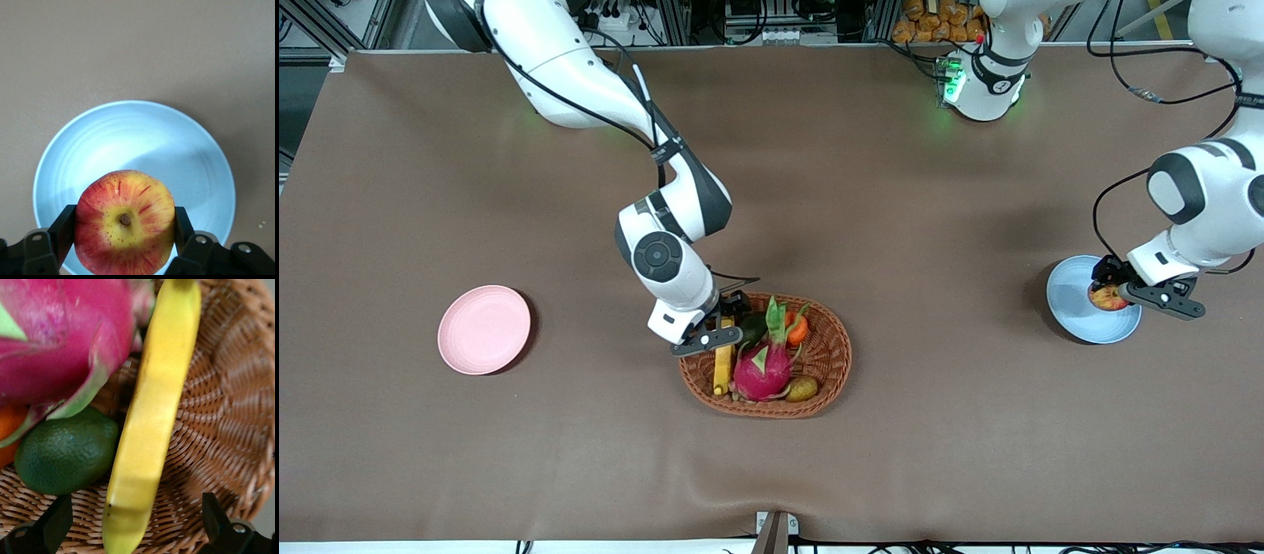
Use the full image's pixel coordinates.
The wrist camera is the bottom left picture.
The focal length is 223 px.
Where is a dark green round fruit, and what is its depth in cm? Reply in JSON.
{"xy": [65, 451], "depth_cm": 15.6}
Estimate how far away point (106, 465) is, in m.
0.167
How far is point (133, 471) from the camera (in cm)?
15.1
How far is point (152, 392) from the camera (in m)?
0.151
